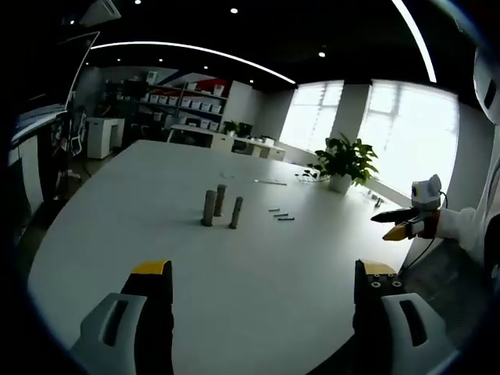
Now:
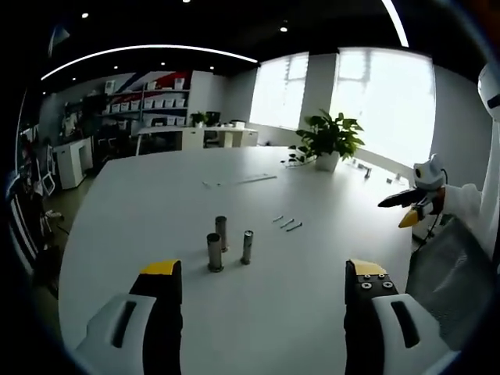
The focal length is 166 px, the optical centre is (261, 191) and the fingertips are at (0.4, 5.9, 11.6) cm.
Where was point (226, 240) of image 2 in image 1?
[221, 207]
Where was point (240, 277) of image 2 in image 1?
[225, 236]
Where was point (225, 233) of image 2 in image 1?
[222, 201]
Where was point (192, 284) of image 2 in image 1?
[182, 231]
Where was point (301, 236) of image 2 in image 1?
[292, 227]
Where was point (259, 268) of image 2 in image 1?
[245, 236]
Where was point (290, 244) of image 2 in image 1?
[279, 229]
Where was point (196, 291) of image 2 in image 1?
[184, 237]
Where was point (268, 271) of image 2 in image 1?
[253, 241]
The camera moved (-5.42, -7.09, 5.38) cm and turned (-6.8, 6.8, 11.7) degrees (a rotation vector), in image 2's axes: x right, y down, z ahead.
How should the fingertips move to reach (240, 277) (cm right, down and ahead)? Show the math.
Match in image 1: (225, 236)
Lens distortion: too large to triangulate
Depth by eye ≈ 22.9 cm
Right of the camera ≈ -3.3 cm
Down from the camera ≈ 13.3 cm
From the fingertips = (right, down, depth) - fingertips = (-3.3, 13.3, 22.9) - (0.4, 5.9, 11.6) = (-3.7, 7.4, 11.3) cm
Between the fingers? no
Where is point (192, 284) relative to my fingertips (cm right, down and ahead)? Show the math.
Match in image 1: (182, 231)
Lens distortion: too large to triangulate
Depth by eye ≈ 20.0 cm
Right of the camera ≈ -10.1 cm
Down from the camera ≈ 13.7 cm
From the fingertips = (right, down, depth) - fingertips = (-10.1, 13.7, 20.0) - (0.4, 5.9, 11.6) = (-10.5, 7.8, 8.4) cm
Between the fingers? no
